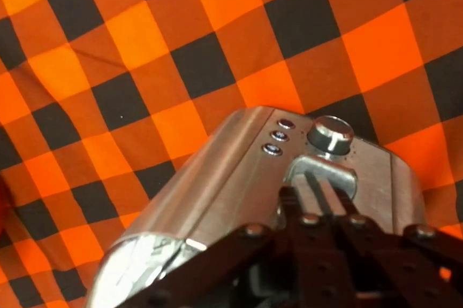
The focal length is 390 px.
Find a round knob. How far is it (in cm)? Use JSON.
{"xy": [329, 135], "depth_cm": 22.1}
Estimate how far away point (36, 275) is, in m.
0.46
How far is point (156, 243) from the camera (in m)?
0.15
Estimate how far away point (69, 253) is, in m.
0.43
